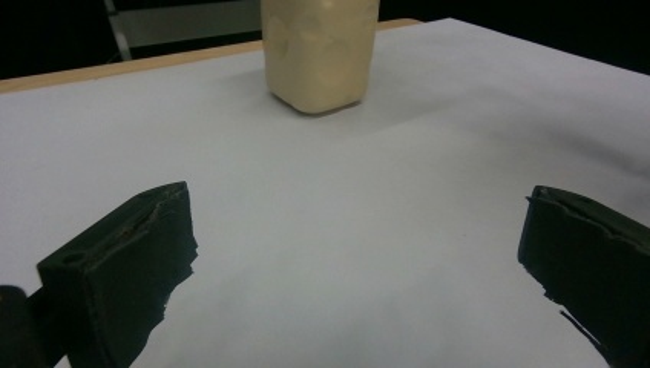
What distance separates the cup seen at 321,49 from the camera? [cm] Roughly 26.7 cm.
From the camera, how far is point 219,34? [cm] Around 163.6 cm.
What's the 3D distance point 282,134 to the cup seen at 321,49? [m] Roughly 0.075 m in a straight line.
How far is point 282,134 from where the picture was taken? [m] It's 0.286 m away.
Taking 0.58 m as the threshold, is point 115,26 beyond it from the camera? Yes.
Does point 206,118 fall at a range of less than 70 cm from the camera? Yes.
